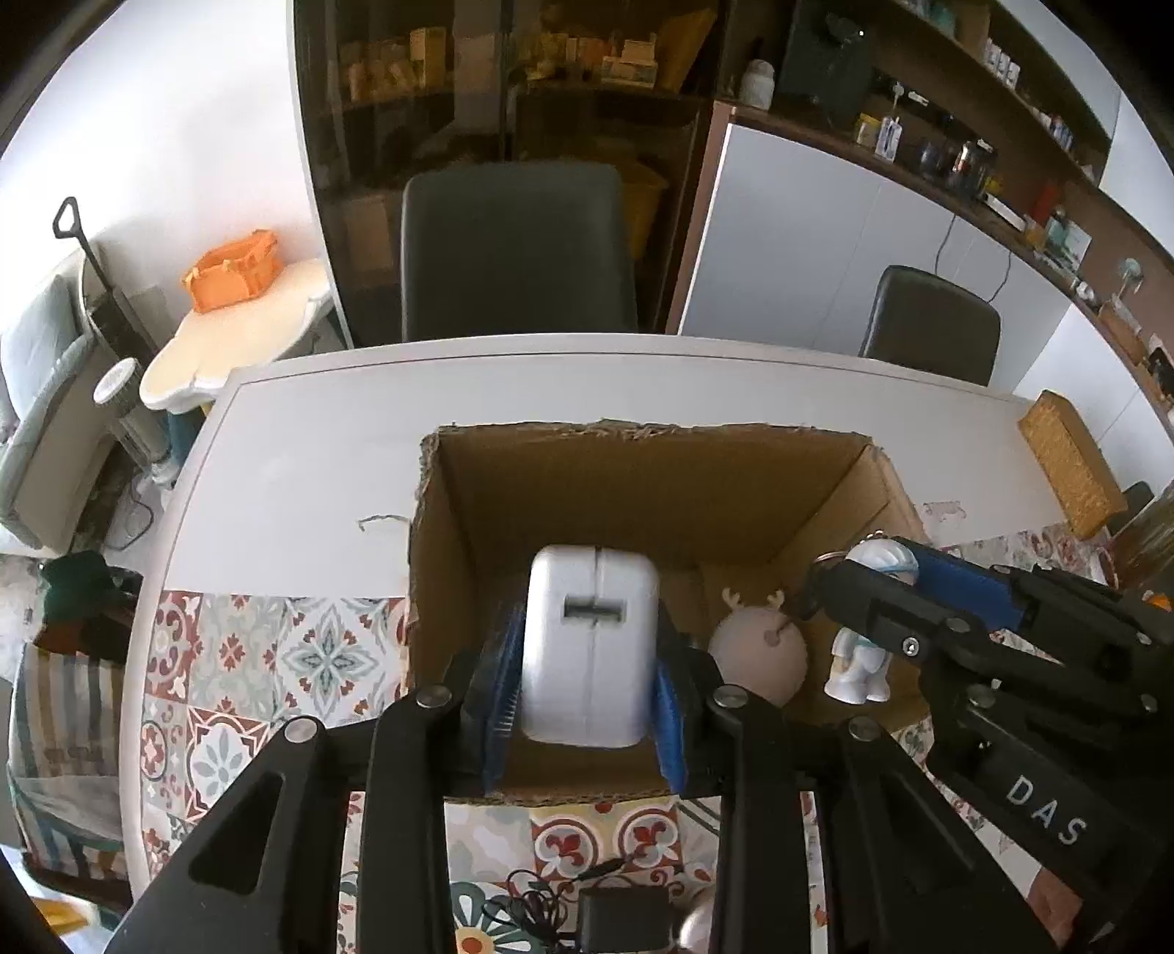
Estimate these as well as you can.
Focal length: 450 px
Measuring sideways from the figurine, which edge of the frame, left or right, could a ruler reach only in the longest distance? Left
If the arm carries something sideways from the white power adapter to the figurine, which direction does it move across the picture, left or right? Right
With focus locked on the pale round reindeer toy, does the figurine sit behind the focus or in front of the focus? In front of the focus
